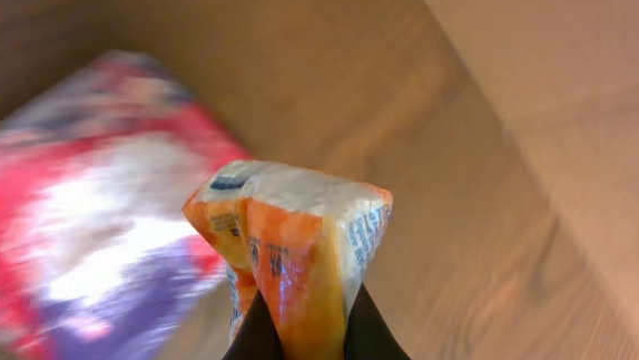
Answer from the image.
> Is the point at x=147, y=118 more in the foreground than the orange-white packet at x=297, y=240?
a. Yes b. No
b.
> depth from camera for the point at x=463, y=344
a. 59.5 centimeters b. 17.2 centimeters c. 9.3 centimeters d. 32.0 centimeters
d.
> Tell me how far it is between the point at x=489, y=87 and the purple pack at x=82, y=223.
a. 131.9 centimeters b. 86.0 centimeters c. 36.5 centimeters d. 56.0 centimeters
c.
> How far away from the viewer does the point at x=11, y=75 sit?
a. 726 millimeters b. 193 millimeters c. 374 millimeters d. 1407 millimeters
b.
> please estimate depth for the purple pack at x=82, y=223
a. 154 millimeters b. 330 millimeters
a.
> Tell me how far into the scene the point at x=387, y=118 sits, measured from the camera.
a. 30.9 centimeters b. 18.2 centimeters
a.
